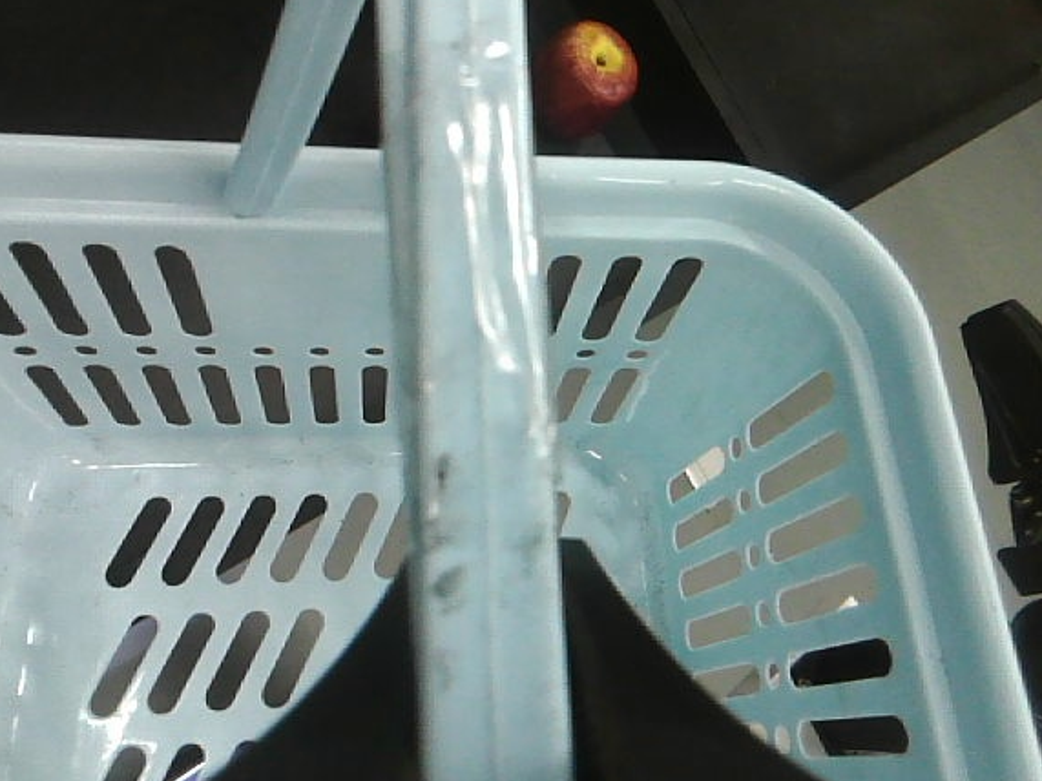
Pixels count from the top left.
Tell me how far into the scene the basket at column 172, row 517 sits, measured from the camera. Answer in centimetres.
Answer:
I'd say 31.0 centimetres.
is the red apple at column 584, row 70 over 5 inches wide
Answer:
no
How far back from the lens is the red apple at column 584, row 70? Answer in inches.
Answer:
About 25.8 inches.
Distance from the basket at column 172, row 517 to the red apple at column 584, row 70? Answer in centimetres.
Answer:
They're about 47.4 centimetres apart.
